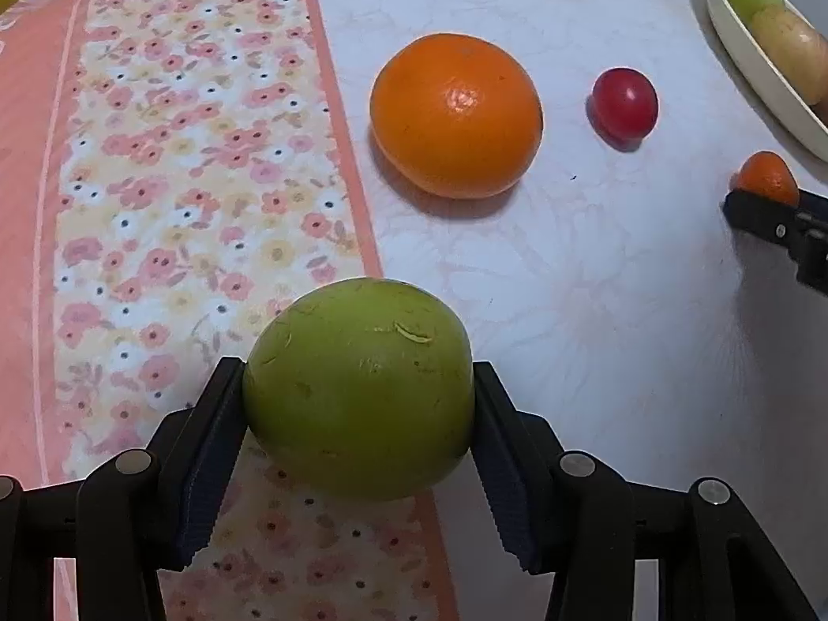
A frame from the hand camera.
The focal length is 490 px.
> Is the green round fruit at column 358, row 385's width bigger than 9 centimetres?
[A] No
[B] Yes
A
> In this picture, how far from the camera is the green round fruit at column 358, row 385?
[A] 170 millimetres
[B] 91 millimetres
B
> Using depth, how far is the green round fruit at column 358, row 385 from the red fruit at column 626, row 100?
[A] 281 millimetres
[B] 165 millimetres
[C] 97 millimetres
B
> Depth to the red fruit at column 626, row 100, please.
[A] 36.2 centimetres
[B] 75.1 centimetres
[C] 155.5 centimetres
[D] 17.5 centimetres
D
